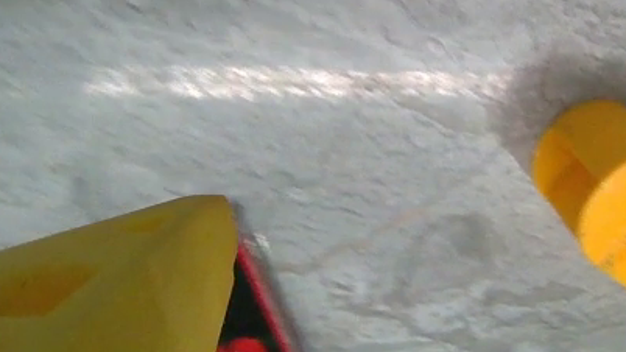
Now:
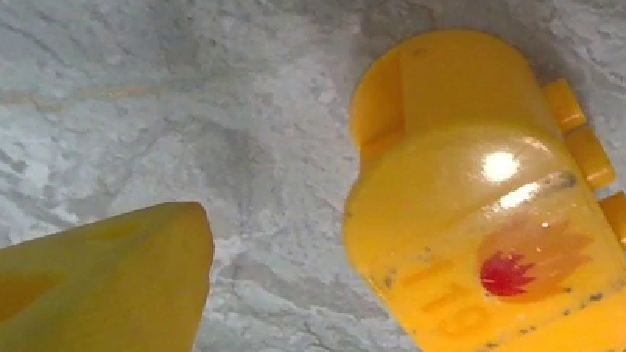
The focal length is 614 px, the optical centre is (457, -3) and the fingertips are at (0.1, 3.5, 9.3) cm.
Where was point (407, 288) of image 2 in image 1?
[621, 262]
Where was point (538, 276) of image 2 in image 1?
out of view
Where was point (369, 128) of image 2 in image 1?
[548, 181]
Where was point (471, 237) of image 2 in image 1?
out of view
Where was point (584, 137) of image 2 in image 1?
out of view
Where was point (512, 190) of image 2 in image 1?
out of view
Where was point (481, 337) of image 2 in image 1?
out of view
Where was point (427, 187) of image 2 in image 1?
[617, 203]
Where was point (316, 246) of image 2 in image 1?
[533, 265]
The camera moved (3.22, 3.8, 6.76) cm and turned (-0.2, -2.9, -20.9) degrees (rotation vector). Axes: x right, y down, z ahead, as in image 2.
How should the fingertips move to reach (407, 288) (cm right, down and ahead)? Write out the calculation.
In image 1: (621, 262)
Lens distortion: small
With the camera's turn undone = (621, 262) rotated by (0.2, 2.9, 20.9) degrees = (547, 309)
Disparity in x = 547 - 407 = 140 px
Pixels from centre = 547 - 457 = 90 px
Depth = (focal length * move right - pixels from centre * move ahead) / disparity = (614 * 3.22 - 90 * 6.76) / 140 = (1977.08 - 608.4) / 140 = 1368.68 / 140 = 9.8 cm
Right of the camera = (x - centre x) * depth / focal length = (407 - 457) * 9.8 / 614 = -0.8 cm
Down from the camera = (y - centre y) * depth / focal length = (288 - (-3)) * 9.8 / 614 = 4.6 cm
Offset = (right, down, depth) - fingertips = (-0.8, 4.6, 9.8) - (0.1, 3.5, 9.3) = (-0.9, 1.1, 0.5) cm
Between the fingers? maybe
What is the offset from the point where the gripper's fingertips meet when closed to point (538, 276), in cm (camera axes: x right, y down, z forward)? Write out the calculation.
In image 1: out of view, so can't triangulate
Depth by eye ≈ 9.6 cm
Right of the camera = (x - centre x) * depth / focal length = (538 - 457) * 9.6 / 614 = 1.3 cm
Down from the camera = (y - centre y) * depth / focal length = (276 - (-3)) * 9.6 / 614 = 4.4 cm
Offset = (right, down, depth) - fingertips = (1.3, 4.4, 9.6) - (0.1, 3.5, 9.3) = (1.2, 0.9, 0.3) cm
Between the fingers? yes
